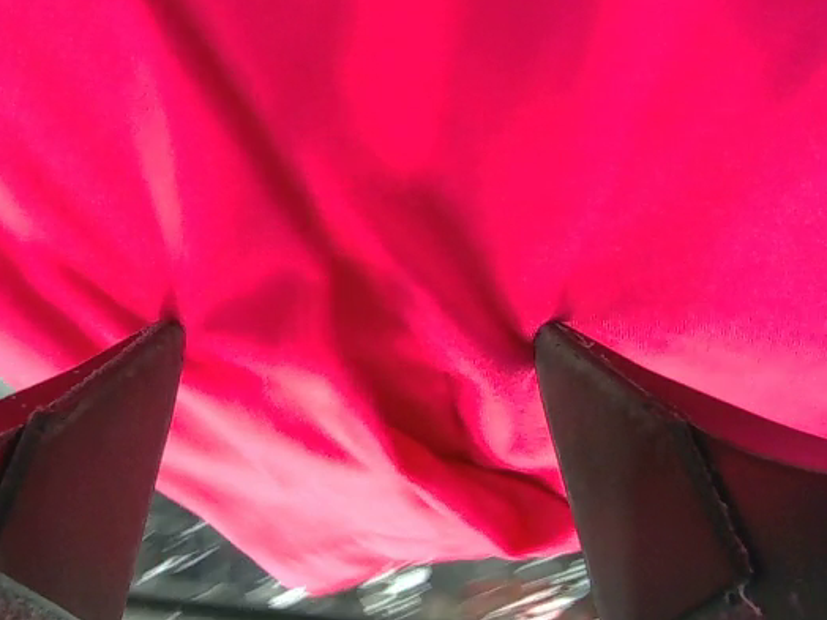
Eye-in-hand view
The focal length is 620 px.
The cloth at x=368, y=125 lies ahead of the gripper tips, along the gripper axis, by one centimetre.
